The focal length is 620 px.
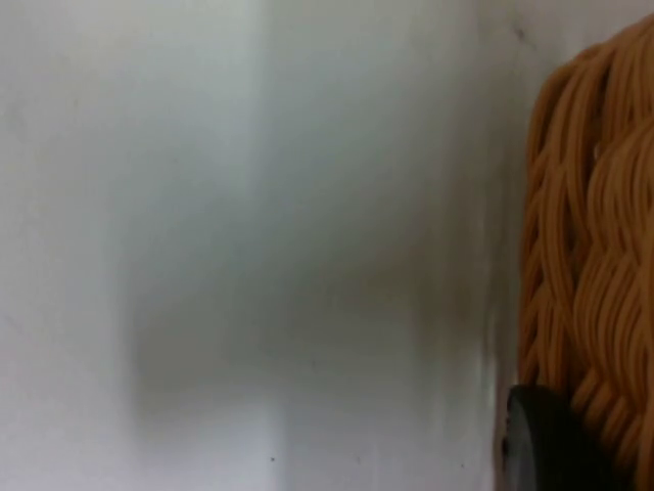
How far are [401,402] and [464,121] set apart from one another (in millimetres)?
62

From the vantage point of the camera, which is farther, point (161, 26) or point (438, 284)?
point (438, 284)

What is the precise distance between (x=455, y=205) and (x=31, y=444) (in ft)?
0.315

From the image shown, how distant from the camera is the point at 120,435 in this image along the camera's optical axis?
0.118 meters

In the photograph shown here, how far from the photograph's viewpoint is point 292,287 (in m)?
0.127

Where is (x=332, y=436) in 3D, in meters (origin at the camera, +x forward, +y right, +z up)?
(0.129, 0.000, -0.037)

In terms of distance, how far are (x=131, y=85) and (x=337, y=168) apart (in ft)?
0.135

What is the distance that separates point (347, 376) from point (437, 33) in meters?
0.072

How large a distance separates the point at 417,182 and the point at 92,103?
0.216 ft

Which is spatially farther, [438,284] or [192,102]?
[438,284]

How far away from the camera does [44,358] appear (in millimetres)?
109

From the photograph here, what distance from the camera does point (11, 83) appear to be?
98 millimetres

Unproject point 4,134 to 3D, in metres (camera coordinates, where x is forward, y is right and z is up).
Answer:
(0.099, -0.051, 0.019)

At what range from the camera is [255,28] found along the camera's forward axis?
0.368ft

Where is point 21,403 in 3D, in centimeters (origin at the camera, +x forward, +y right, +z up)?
(10.9, -5.3, -2.5)

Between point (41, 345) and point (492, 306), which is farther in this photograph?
point (492, 306)

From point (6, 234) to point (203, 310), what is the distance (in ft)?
0.118

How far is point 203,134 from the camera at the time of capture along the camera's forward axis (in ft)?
0.368

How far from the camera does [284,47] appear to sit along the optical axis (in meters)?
0.115

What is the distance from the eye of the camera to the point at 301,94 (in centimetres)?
11.9

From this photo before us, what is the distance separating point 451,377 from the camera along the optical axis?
0.448ft
